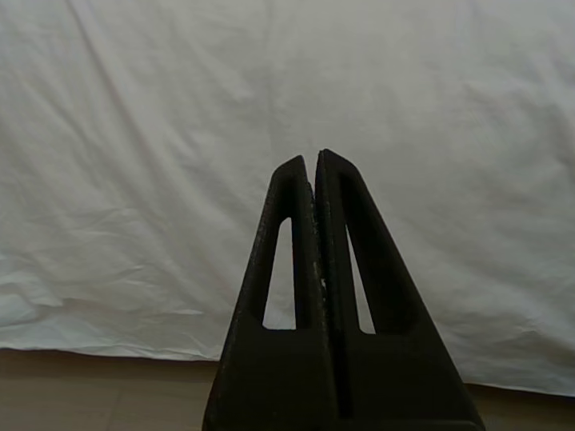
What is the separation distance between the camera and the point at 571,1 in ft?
1.470

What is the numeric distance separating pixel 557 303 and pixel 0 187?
570 millimetres

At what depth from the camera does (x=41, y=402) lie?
2.486ft

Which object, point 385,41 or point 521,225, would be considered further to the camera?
point 521,225

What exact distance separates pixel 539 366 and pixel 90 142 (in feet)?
1.669

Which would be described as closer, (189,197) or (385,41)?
(385,41)

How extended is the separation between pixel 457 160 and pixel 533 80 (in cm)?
8.9

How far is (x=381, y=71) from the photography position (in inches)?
17.90

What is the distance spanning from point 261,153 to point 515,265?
0.261 meters

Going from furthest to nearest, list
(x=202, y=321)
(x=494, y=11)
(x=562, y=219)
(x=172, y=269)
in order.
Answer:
(x=202, y=321)
(x=172, y=269)
(x=562, y=219)
(x=494, y=11)

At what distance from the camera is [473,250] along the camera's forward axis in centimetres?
50.1

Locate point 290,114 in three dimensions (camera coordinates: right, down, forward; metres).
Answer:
(0.003, -0.091, 0.470)

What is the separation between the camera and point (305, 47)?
45.8 cm

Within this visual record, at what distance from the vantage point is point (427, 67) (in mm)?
451

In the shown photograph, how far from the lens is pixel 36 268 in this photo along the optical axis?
1.830 feet

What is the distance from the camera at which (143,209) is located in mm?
505

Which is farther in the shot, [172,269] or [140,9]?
[172,269]

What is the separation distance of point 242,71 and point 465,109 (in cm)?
19.7

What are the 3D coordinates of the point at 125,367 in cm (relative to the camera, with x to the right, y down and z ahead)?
(-24.5, 23.0, 79.5)

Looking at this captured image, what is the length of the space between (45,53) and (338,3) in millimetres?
273

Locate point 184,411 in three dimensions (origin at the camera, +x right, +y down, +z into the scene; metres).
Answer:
(-0.148, 0.281, 0.758)

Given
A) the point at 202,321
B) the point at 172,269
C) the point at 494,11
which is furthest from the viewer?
the point at 202,321

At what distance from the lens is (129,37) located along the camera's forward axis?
18.29 inches
